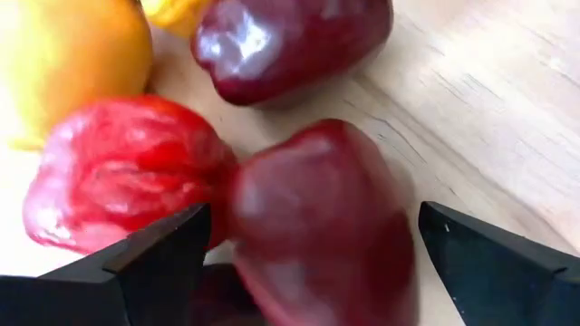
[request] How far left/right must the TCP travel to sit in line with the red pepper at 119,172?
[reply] Estimate: 69mm to the left.
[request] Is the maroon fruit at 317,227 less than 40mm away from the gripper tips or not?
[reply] Yes
